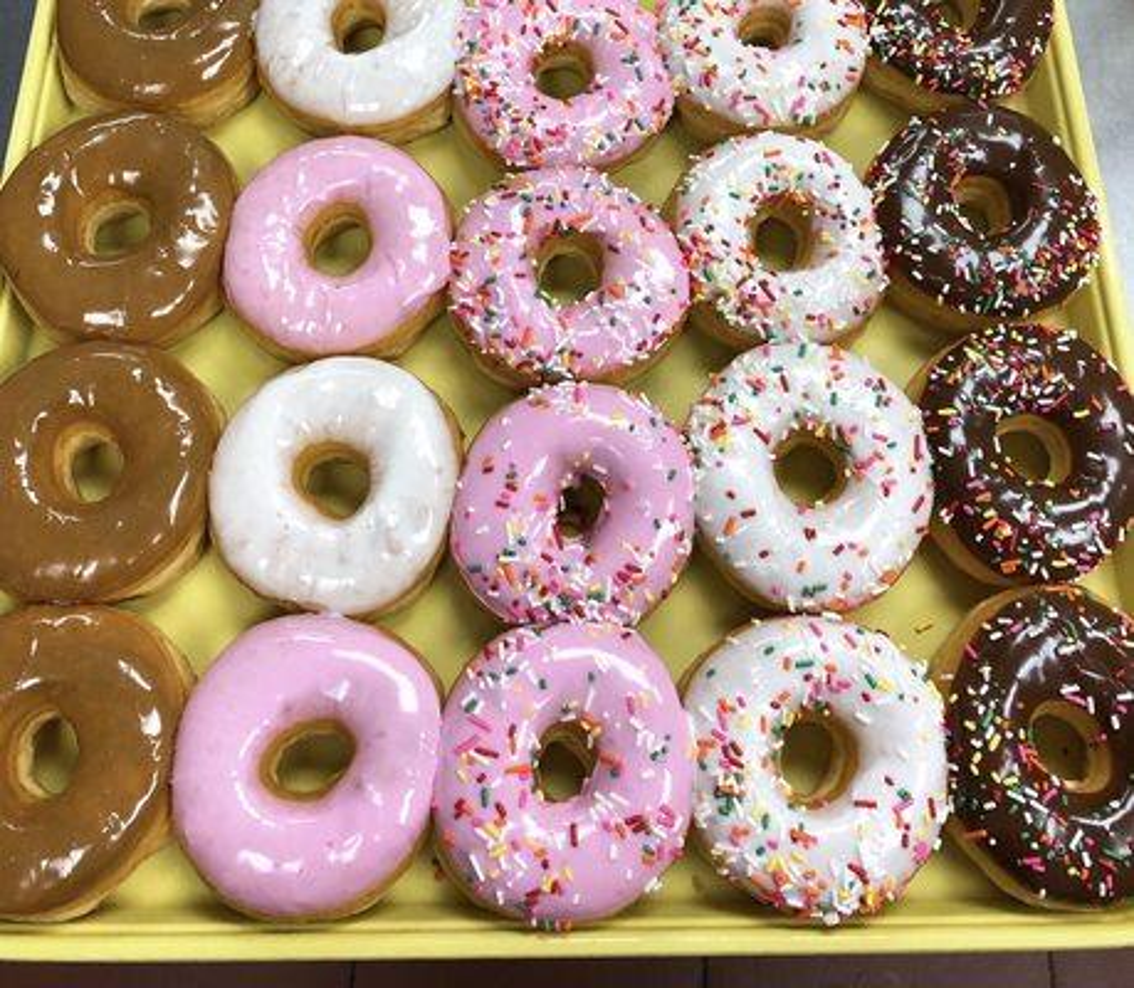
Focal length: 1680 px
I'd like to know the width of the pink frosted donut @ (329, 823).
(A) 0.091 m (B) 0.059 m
(A) 0.091 m
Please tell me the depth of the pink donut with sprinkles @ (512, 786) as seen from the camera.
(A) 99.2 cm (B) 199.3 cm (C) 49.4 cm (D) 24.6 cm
(C) 49.4 cm
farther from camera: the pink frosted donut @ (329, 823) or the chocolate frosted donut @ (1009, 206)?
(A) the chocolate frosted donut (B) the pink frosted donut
(A) the chocolate frosted donut
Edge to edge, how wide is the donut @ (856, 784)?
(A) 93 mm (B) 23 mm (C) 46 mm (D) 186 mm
(A) 93 mm
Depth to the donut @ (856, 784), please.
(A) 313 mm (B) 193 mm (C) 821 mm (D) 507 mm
(D) 507 mm
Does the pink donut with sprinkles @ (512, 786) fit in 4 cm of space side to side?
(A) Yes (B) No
(B) No
